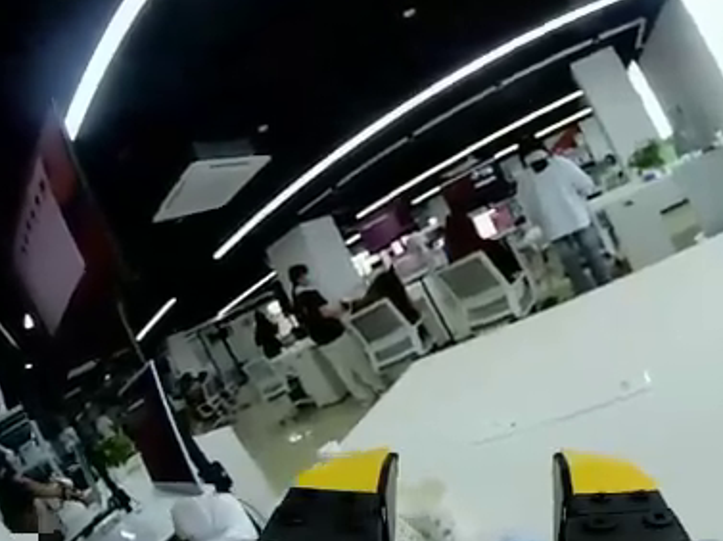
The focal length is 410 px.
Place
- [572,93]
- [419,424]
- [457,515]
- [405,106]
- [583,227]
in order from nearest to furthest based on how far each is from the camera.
[457,515] → [419,424] → [583,227] → [405,106] → [572,93]

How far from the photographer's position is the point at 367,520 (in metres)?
0.070

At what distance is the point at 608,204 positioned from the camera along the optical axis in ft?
8.853

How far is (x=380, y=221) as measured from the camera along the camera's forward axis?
156.76 inches

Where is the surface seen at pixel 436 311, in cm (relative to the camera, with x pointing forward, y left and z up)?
(389.8, -72.8, -40.5)

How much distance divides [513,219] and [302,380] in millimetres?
3112

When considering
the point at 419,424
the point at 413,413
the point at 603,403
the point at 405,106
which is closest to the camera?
the point at 603,403

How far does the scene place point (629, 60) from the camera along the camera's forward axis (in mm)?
4601

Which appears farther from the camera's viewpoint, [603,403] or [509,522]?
[603,403]

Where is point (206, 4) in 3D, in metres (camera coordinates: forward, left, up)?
(1.947, 1.066, 1.558)

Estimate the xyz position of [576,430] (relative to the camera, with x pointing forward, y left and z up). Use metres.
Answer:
(0.483, -0.294, -0.233)

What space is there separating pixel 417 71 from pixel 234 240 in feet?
10.802

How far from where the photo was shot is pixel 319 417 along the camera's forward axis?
4404 millimetres

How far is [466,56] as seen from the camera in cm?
381.3

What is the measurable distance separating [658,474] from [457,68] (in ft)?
14.215

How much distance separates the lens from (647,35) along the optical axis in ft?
13.705

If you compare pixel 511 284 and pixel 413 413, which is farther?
pixel 511 284

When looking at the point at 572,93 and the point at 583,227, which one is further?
the point at 572,93

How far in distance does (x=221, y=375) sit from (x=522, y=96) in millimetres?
5827

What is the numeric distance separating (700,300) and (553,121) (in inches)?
199.63

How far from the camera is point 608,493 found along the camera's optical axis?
67mm

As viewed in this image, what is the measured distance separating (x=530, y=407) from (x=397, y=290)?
8.672 ft

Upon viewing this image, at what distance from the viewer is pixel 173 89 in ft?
8.305
